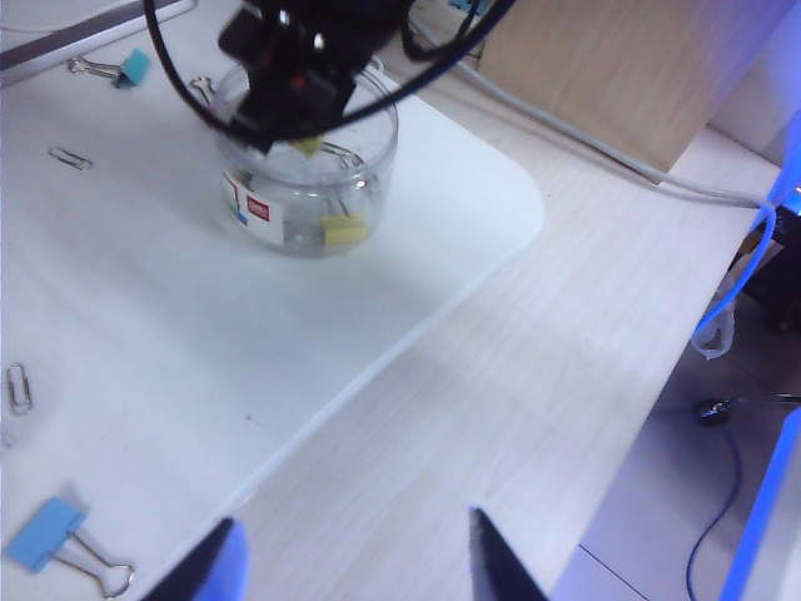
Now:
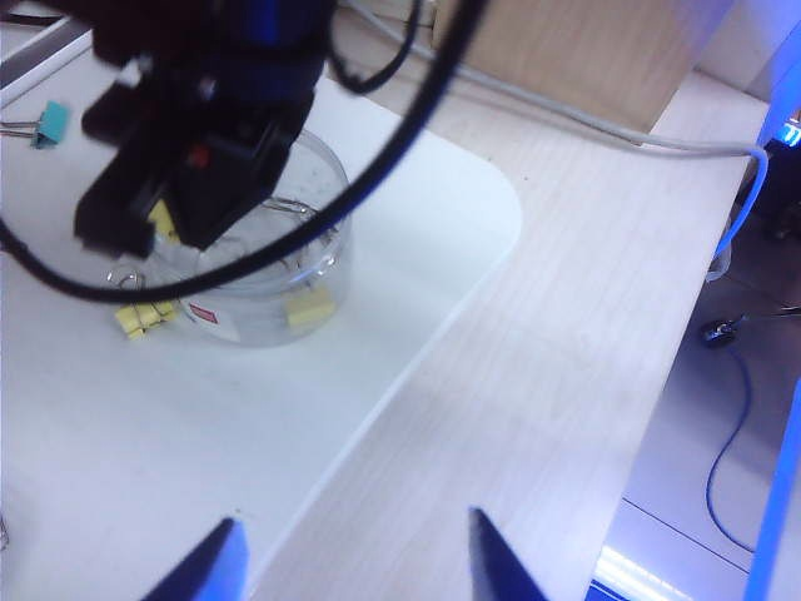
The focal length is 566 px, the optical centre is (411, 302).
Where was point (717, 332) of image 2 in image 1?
[713, 410]
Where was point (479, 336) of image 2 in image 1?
[489, 322]
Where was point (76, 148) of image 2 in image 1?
[150, 91]
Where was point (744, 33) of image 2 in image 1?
[764, 98]
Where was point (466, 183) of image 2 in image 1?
[496, 178]
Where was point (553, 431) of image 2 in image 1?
[548, 418]
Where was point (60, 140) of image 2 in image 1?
[139, 84]
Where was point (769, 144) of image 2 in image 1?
[778, 209]
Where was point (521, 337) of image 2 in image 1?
[528, 330]
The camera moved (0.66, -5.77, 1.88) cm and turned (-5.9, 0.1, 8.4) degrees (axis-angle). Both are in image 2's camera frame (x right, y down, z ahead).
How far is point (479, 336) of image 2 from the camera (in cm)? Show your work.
Match in image 1: (489, 322)
Lens distortion: small
With the camera's turn undone = (489, 322) rotated by (5.9, -0.1, -8.4) degrees = (486, 252)
Shift in y = 252 - 336 = -84 px
Pixels from centre = 252 - 302 = -50 px
Depth = (focal length * move down - pixels from centre * move ahead) / shift = (566 * (-5.77) - (-50) * 1.88) / (-84) = (-3265.82 - (-94)) / (-84) = -3171.82 / (-84) = 37.8 cm
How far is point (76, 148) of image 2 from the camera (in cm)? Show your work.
Match in image 1: (150, 91)
Lens distortion: small
With the camera's turn undone = (150, 91) rotated by (5.9, -0.1, -8.4) degrees = (104, 65)
Shift in y = 65 - 148 = -83 px
Pixels from centre = 65 - 302 = -237 px
Depth = (focal length * move down - pixels from centre * move ahead) / shift = (566 * (-5.77) - (-237) * 1.88) / (-83) = (-3265.82 - (-445.56)) / (-83) = -2820.26 / (-83) = 34.0 cm
